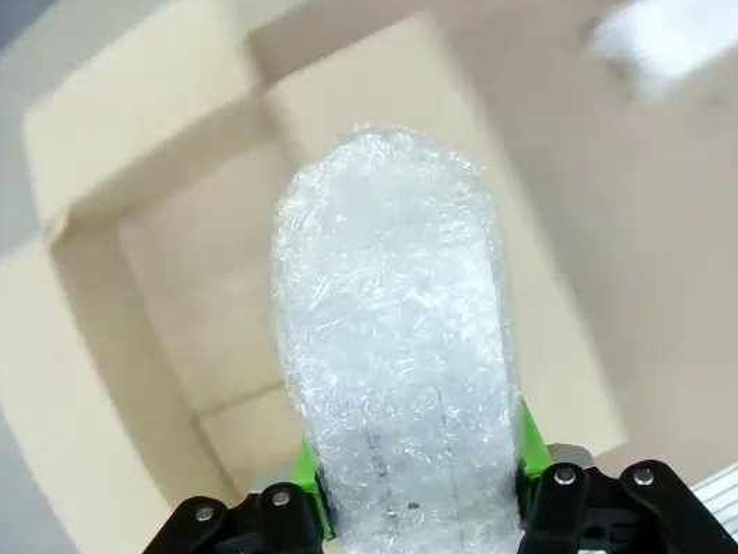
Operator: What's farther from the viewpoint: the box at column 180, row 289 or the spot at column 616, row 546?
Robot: box at column 180, row 289
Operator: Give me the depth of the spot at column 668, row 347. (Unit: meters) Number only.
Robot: 0.415
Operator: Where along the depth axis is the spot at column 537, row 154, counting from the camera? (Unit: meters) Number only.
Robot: 0.417
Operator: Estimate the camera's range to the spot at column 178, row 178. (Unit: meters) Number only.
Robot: 0.438
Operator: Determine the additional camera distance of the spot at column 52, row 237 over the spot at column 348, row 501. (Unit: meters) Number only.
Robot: 0.266
